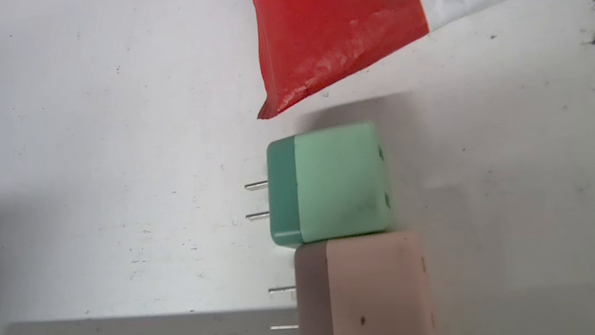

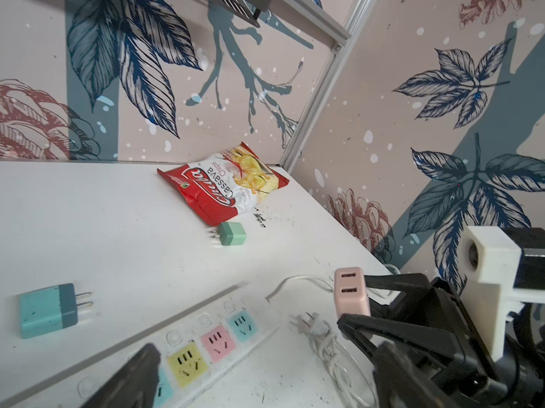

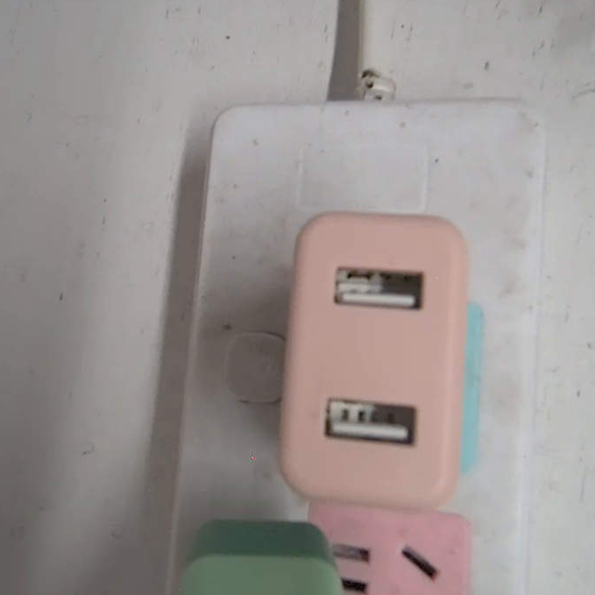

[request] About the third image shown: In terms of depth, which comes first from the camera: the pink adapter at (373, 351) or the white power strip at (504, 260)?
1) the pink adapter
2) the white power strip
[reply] 1
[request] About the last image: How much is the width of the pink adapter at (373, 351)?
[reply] 2.6 centimetres
